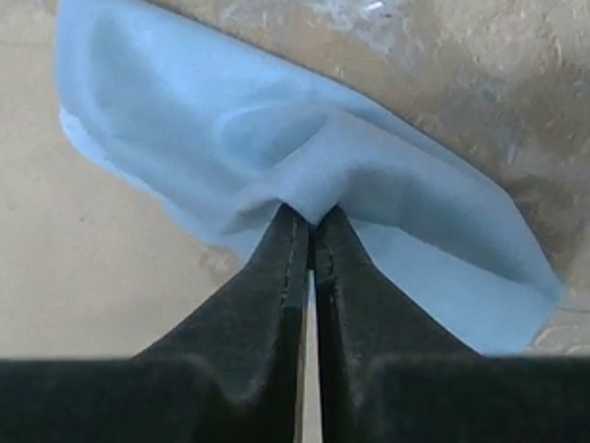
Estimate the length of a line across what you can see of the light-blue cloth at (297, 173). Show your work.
True size ≈ 13.6 cm
Edges: (57, 70), (560, 286)
Apparent size = sqrt((560 - 57)^2 + (286 - 70)^2) = 547 px
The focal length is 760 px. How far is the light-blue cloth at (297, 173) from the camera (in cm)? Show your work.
Depth = focal length * true size / apparent size = 760 * 13.6 / 547 = 18.9 cm
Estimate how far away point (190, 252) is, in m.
0.208
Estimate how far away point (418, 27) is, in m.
0.158
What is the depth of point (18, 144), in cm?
21.9
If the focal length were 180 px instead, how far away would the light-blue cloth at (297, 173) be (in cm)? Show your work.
Depth = focal length * true size / apparent size = 180 * 13.6 / 547 = 4.5 cm
